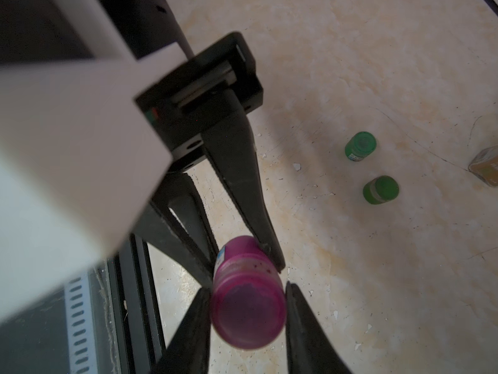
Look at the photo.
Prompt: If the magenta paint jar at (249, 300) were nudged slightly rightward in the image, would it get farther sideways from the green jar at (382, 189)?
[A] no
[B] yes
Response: A

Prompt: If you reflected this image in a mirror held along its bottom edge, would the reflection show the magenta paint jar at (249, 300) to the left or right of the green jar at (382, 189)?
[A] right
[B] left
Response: B

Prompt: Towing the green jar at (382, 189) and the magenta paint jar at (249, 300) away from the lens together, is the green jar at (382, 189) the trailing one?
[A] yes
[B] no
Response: B

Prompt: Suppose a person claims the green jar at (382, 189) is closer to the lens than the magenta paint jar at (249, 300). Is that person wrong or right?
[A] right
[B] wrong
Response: B

